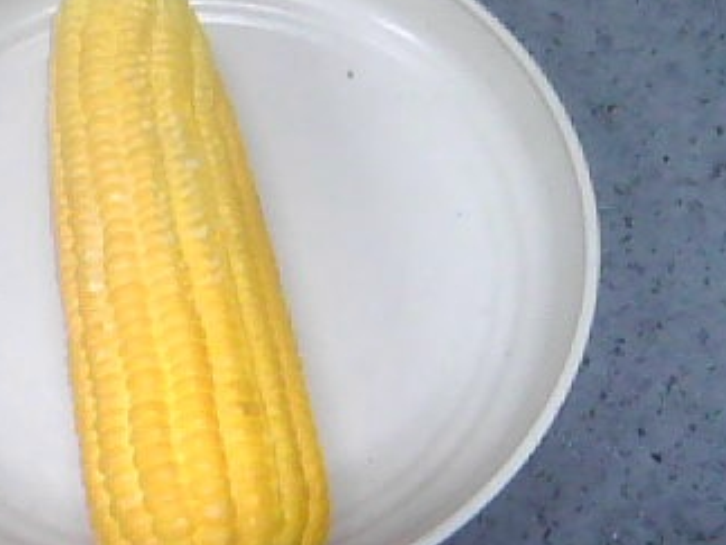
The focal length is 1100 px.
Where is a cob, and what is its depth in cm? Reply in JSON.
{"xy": [205, 478], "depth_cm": 20.7}
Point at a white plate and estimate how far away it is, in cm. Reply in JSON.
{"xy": [420, 162], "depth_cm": 29.2}
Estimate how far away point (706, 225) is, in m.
0.294
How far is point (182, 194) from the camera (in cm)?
23.6
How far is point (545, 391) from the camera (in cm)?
24.6
